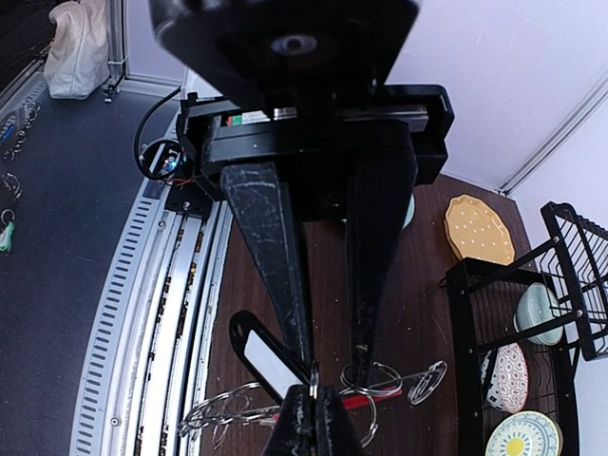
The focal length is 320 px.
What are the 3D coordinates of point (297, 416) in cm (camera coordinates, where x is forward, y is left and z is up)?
(7.2, 0.3, -4.9)

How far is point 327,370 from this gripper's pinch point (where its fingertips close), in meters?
0.334

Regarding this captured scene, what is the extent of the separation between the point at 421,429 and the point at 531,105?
2.290 ft

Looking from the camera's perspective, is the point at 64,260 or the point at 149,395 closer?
the point at 149,395

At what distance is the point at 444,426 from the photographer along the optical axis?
391mm

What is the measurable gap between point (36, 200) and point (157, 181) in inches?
8.13

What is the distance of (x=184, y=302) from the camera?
1.271 feet

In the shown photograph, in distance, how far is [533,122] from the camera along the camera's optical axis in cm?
61.9

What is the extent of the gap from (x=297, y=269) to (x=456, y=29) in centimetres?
60.3

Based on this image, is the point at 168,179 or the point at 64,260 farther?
the point at 168,179

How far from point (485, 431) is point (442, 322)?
8.00 inches

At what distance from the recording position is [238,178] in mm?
98

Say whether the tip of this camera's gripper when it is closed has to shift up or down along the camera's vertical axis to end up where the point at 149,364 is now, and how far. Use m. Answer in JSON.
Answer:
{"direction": "down", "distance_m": 0.113}

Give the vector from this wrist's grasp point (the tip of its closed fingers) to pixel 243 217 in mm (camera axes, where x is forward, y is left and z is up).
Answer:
(5, 21, 57)

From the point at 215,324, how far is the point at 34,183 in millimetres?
375

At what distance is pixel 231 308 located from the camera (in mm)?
403

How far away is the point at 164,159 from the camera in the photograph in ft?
1.623

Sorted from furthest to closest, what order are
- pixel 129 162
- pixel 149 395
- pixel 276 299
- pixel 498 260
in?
pixel 498 260 → pixel 129 162 → pixel 149 395 → pixel 276 299

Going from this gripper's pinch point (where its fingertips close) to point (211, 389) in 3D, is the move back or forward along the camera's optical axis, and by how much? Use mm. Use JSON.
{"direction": "forward", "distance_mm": 249}

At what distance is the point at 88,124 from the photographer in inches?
18.70

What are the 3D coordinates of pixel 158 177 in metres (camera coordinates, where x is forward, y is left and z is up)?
(0.446, 0.226, 0.072)

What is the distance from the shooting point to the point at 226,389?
0.347 m

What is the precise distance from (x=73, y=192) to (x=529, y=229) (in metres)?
0.985

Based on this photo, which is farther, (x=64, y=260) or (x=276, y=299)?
(x=64, y=260)

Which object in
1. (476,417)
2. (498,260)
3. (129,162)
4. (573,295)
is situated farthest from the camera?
(498,260)

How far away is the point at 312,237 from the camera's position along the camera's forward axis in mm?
499

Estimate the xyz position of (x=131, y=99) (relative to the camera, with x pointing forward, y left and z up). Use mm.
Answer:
(537, 348, 248)
